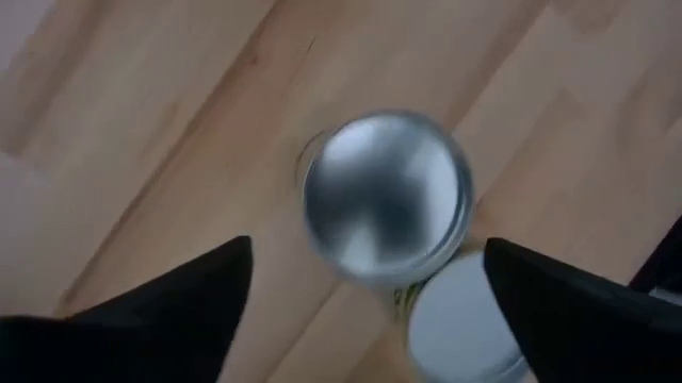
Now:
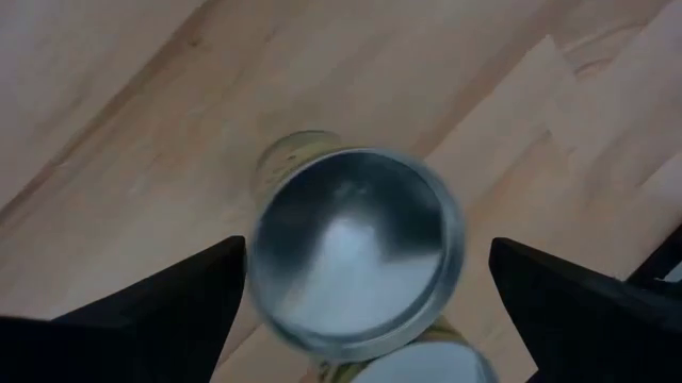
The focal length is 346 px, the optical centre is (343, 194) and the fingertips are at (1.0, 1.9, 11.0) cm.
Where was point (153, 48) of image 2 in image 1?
[223, 71]
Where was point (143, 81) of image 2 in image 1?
[216, 98]
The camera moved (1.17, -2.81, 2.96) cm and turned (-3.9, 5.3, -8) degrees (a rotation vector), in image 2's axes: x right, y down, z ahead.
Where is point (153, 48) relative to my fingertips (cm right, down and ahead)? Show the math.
Same point in image 1: (223, 71)
Lens distortion: small
With the camera's turn undone = (223, 71) rotated by (3.9, -5.3, 8) degrees = (203, 20)
Parallax in x = 203 - 153 = 50 px
Pixels from centre = 203 - 343 = -140 px
Depth = (focal length * move right - pixels from centre * move ahead) / parallax = (346 * 1.17 - (-140) * 2.96) / 50 = (404.82 - (-414.4)) / 50 = 819.22 / 50 = 16.4 cm
Right of the camera = (x - centre x) * depth / focal length = (153 - 343) * 16.4 / 346 = -9.0 cm
Down from the camera = (y - centre y) * depth / focal length = (48 - 194) * 16.4 / 346 = -6.9 cm
From the fingertips = (right, down, depth) - fingertips = (-9.0, -6.9, 16.4) - (1.0, 1.9, 11.0) = (-10.0, -8.8, 5.4) cm
If I closed now, would that point be between the fingertips? no
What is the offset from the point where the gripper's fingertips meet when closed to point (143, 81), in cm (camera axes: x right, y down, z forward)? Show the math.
Same point in image 1: (216, 98)
Lens distortion: small
With the camera's turn undone = (216, 98) rotated by (3.9, -5.3, 8) degrees = (192, 48)
Parallax in x = 192 - 143 = 49 px
Pixels from centre = 192 - 343 = -151 px
Depth = (focal length * move right - pixels from centre * move ahead) / parallax = (346 * 1.17 - (-151) * 2.96) / 49 = (404.82 - (-446.96)) / 49 = 851.78 / 49 = 17.4 cm
Right of the camera: about -10.2 cm
Down from the camera: about -5.8 cm
From the fingertips = (right, down, depth) - fingertips = (-10.2, -5.8, 17.4) - (1.0, 1.9, 11.0) = (-11.2, -7.7, 6.4) cm
If I closed now, would that point be between the fingertips? no
